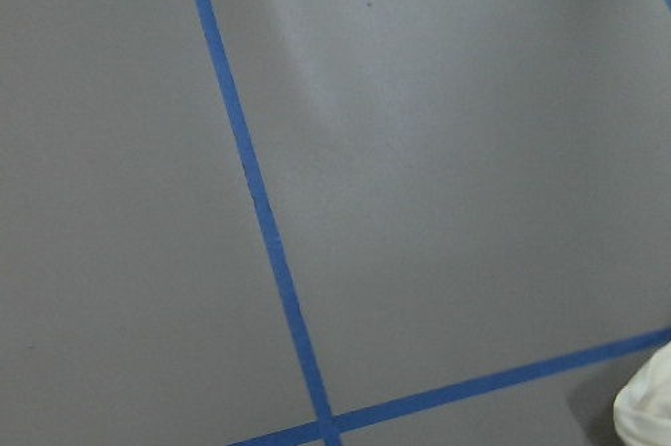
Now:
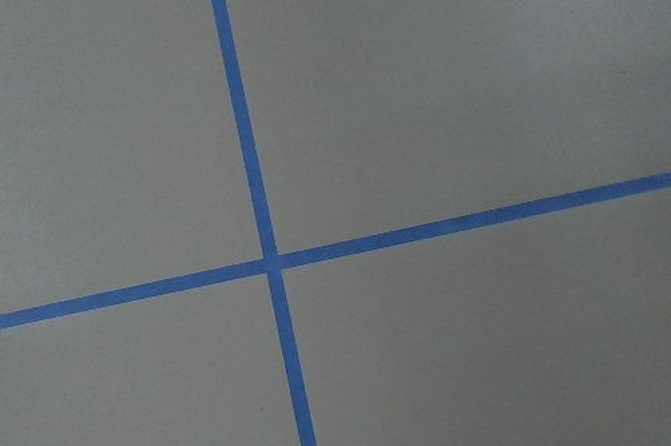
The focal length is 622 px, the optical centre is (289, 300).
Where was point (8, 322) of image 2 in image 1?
out of view
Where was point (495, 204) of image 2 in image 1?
out of view
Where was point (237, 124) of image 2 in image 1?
out of view
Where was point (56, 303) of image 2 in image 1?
out of view
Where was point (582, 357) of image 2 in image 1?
out of view
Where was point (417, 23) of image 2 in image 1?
out of view
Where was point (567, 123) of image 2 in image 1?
out of view
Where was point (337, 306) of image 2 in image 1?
out of view
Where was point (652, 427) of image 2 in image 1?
out of view
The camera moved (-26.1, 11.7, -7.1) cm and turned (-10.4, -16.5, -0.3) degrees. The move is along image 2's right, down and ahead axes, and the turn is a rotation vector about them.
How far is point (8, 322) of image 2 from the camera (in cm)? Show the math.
Match in image 1: out of view, so can't triangulate
Depth: about 42.3 cm
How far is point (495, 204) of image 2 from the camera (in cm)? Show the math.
Match in image 1: out of view, so can't triangulate
Depth: about 41.1 cm
